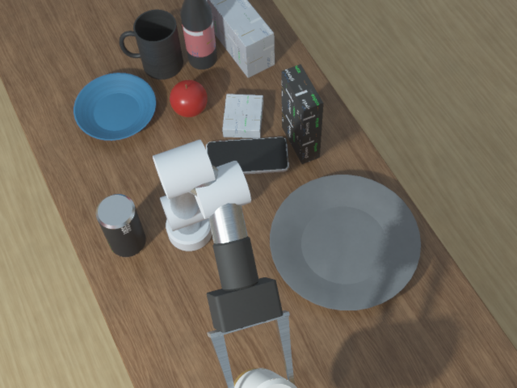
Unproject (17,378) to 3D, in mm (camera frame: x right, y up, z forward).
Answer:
(-625, -478, 2003)

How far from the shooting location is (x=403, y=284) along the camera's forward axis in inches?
51.72

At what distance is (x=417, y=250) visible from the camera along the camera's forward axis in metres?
1.344

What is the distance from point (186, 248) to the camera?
137.0 centimetres

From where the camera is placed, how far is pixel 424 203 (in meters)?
2.213

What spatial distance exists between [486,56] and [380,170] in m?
1.193

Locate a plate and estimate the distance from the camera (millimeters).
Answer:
(345,242), 1376 millimeters

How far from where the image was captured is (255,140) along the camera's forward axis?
1483mm

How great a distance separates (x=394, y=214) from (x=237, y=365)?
15.32 inches

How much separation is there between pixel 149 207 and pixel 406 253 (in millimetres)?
473

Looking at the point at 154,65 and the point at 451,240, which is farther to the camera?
the point at 451,240

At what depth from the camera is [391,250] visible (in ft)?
4.472

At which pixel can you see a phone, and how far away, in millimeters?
[251,154], 1467 millimeters

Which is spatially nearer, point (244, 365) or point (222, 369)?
point (222, 369)

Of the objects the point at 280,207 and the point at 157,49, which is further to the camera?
the point at 157,49

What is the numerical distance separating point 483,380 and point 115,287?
638 millimetres

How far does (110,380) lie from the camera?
199.3cm

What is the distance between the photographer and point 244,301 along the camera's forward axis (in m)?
1.041

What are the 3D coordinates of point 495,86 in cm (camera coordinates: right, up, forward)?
(73.7, 33.3, 240.3)
